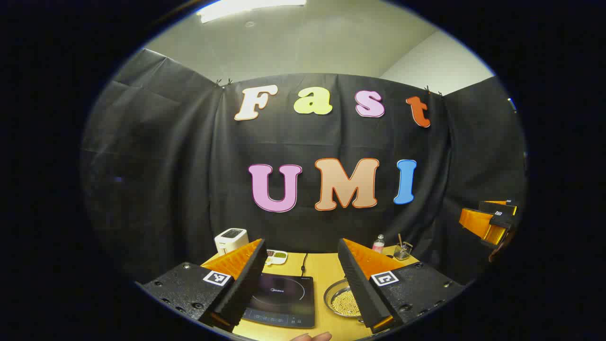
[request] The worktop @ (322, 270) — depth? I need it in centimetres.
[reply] 58.1 centimetres.
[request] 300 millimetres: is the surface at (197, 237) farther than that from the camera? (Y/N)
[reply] Y.
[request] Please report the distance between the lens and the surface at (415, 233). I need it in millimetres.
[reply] 678 millimetres.
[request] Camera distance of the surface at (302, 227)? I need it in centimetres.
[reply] 78.5 centimetres.
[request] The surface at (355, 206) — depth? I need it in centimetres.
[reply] 76.4 centimetres.
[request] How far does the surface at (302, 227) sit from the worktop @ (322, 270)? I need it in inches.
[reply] 11.6 inches.
